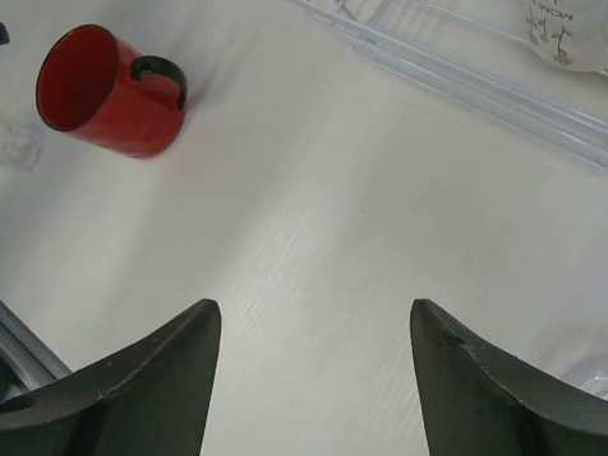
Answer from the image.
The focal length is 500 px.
camera to the spot at (560,236) distance pls
Tell me briefly. -> Roughly 30.3 centimeters.
Checking: how far is the spot at (295,253) from my camera right now? Tell me briefly. -> Roughly 38.3 centimeters.
Camera-wise, the spot at (424,146) or the spot at (19,24), which is closer? Answer in a sentence. -> The spot at (424,146) sits closer.
what is distance of the spot at (313,339) to the camera
Tell me briefly. -> Close to 36.3 centimeters.
The spot at (603,182) is how far from the camera? Tell me briefly. -> Close to 29.9 centimeters.
What distance separates the spot at (69,27) from the camera? Tell me briefly. -> Somewhere near 55.5 centimeters.
